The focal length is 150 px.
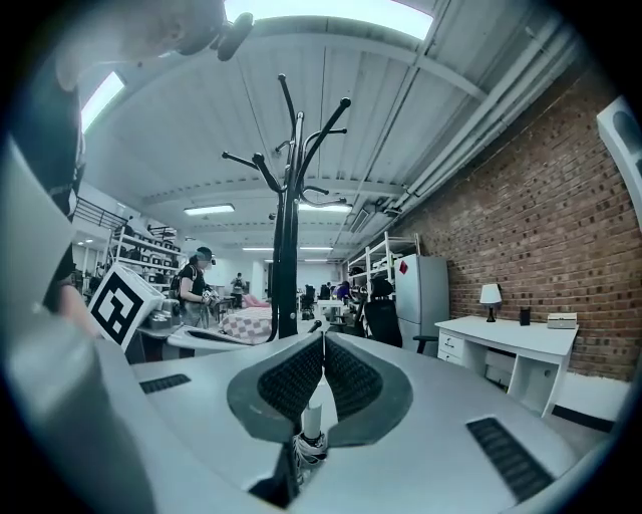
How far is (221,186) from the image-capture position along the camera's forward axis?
2.239 meters

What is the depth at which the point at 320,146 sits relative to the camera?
169.6 cm

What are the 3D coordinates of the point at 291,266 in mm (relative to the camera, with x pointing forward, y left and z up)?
(309, 69, -15)

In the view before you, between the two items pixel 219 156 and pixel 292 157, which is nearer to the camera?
pixel 292 157

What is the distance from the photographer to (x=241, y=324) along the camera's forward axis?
4.789 ft

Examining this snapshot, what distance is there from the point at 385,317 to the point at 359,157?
2064 mm

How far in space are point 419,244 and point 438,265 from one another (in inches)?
30.88

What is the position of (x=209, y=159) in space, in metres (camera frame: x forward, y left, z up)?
(1.693, 1.730, 1.499)

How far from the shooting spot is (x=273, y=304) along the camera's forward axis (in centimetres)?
29.7

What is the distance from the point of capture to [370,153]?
1782mm

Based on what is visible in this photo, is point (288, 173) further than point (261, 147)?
No

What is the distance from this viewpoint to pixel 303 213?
3.539 m

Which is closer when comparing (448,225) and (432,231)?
(448,225)

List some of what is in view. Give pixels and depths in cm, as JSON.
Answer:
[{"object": "coat stand", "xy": [288, 252], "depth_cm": 31.1}]

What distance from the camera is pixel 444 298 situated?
5.365 feet

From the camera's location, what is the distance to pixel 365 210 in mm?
2960

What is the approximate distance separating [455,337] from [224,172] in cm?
368.1

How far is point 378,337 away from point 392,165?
2.294m
